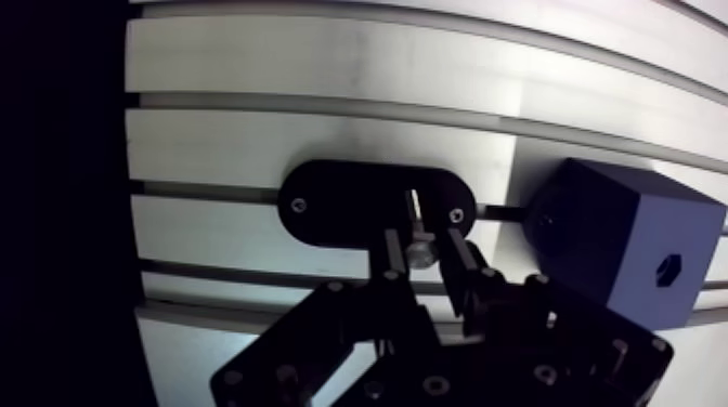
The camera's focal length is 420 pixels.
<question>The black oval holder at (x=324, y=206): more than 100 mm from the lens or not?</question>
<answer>yes</answer>
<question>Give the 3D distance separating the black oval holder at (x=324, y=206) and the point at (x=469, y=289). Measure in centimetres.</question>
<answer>approx. 9.4 cm</answer>
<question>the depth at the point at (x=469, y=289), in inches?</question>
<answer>approx. 5.4 in</answer>
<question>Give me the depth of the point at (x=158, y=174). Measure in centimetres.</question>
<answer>approx. 21.3 cm</answer>
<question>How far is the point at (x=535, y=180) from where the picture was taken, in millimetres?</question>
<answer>approx. 218 mm</answer>
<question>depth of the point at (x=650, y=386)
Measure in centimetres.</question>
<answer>approx. 8.6 cm</answer>
